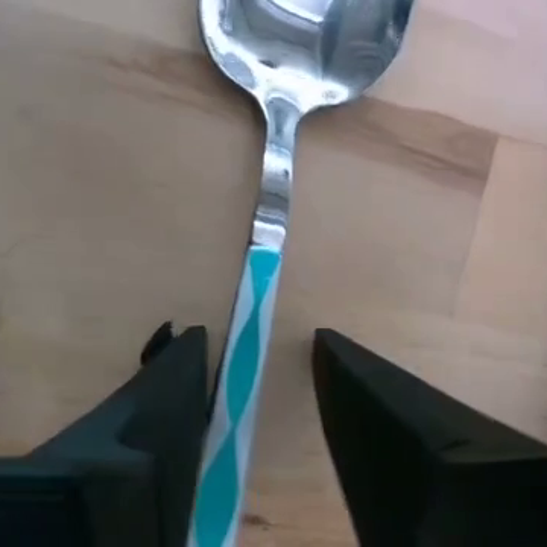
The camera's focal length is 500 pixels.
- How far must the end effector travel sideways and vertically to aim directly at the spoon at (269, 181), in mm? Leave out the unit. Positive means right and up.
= [-2, +39]
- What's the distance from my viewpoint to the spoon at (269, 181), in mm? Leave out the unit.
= 94
